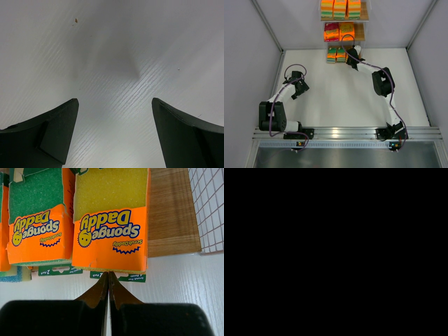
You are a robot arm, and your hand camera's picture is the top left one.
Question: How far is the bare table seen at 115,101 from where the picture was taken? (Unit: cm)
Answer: about 18.6 centimetres

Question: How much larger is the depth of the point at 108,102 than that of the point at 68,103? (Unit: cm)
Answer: about 5.8 centimetres

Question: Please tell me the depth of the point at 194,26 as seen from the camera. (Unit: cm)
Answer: about 15.2 centimetres

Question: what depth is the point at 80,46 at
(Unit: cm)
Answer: about 15.6 centimetres

